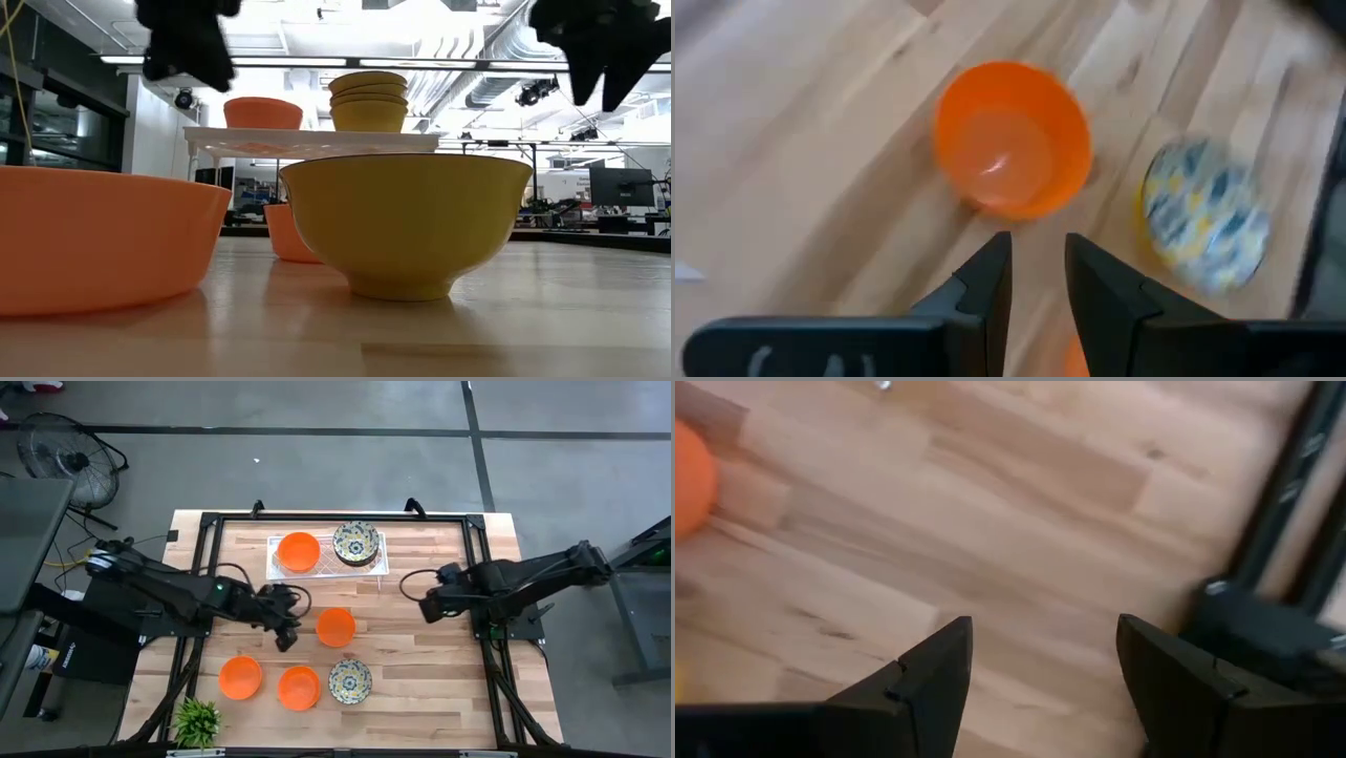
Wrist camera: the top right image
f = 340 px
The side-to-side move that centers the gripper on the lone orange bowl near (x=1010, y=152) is 1.2 cm left.
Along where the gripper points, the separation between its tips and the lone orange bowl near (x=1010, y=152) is 18.4 cm.
